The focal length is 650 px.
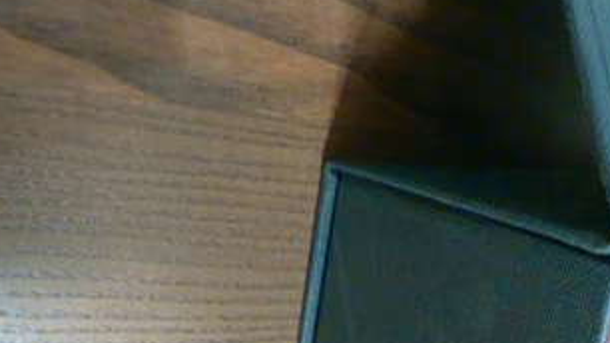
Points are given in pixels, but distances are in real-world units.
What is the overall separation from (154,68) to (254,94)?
2.6 cm

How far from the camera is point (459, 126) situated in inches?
7.61

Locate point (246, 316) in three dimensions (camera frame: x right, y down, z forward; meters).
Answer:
(-0.016, 0.038, 0.167)

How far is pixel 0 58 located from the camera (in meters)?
0.124

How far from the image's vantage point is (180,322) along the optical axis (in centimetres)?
15.7

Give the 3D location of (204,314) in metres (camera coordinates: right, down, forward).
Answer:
(-0.025, 0.036, 0.161)

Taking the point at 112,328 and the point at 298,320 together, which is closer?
the point at 112,328

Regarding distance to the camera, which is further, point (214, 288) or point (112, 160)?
point (214, 288)

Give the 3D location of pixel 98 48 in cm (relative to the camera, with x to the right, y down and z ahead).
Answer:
(-4.3, -2.6, 13.4)

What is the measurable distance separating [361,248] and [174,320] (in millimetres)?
49

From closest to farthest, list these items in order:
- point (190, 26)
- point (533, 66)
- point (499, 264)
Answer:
1. point (499, 264)
2. point (190, 26)
3. point (533, 66)

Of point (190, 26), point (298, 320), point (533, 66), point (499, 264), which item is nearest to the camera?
point (499, 264)

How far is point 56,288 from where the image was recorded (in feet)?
0.457

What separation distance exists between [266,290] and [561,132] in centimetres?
11.4

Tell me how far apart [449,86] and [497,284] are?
8.0 cm

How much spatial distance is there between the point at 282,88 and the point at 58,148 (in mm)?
55

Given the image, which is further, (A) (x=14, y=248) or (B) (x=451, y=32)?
(B) (x=451, y=32)

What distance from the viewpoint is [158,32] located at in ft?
0.459

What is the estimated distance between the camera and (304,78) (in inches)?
6.38

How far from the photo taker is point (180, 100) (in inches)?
5.74

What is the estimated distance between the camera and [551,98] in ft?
0.695

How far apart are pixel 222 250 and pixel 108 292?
29 millimetres

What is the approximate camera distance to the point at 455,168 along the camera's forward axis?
181mm
